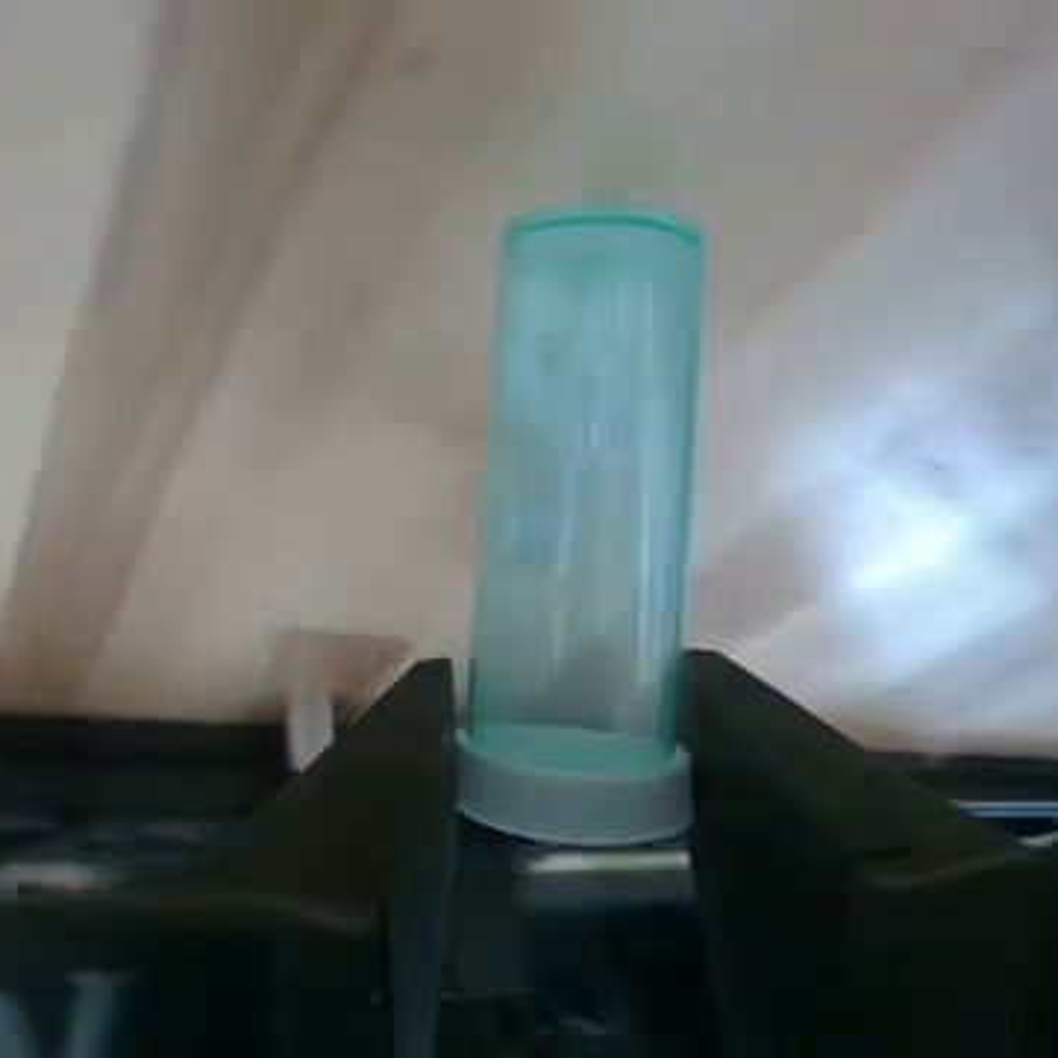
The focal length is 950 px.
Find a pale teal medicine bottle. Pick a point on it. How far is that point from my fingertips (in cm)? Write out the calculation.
Where the fingertips would meet: at (545, 700), depth ~ 10.9 cm
Pale teal medicine bottle: at (574, 762), depth ~ 8.8 cm
Forward = object depth - fingertip depth = 8.8 - 10.9 = -2.1 cm
Right of the fingertips ~ 0.1 cm
Down from the fingertips ~ 0.2 cm
Distance = sqrt(forward**2 + right**2 + down**2) = sqrt((-2.1)**2 + 0.1**2 + 0.2**2) = 2.1 cm
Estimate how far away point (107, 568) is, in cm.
18.3
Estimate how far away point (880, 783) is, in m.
0.072
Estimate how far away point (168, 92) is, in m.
0.097
